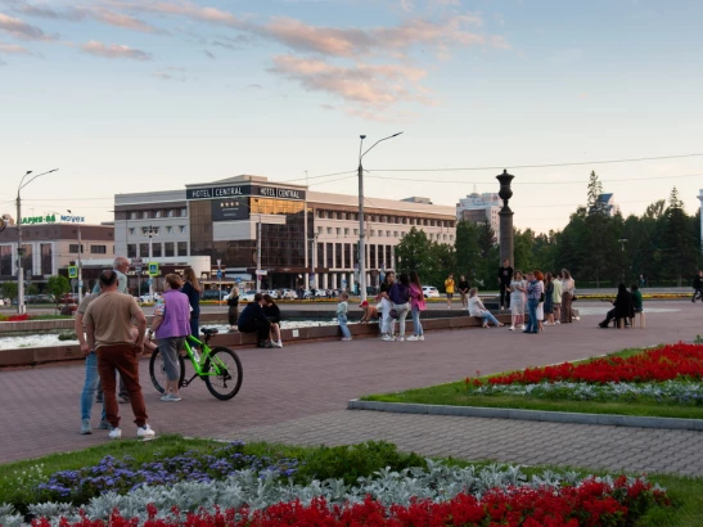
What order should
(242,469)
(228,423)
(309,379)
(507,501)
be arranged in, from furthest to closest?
(309,379)
(228,423)
(242,469)
(507,501)

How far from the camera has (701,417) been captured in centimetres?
945

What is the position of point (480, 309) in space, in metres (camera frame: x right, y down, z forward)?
(4.39, 1.56, 29.54)

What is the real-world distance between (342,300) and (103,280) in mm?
14549

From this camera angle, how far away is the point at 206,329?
13.5 metres

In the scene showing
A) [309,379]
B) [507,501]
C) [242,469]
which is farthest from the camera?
[309,379]

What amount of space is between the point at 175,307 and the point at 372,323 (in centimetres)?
1398

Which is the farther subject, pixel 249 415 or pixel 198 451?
pixel 249 415

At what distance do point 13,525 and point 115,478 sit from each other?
3.79 ft

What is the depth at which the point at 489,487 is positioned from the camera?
633 cm

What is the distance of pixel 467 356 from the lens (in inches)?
729

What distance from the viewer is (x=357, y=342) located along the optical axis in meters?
23.8

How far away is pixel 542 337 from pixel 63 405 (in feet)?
47.8

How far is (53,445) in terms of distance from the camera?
9486mm

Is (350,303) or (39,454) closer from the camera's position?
(39,454)

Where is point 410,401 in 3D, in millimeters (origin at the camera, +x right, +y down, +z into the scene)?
(767, 1793, 11238)

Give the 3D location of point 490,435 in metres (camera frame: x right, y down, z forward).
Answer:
(1.48, 1.84, 9.25)

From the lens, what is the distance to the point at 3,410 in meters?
12.1

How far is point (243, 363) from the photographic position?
59.8ft

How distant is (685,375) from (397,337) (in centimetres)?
1305

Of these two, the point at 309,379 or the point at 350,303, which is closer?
the point at 309,379

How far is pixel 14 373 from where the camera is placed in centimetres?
1729

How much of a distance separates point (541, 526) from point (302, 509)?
4.93 ft
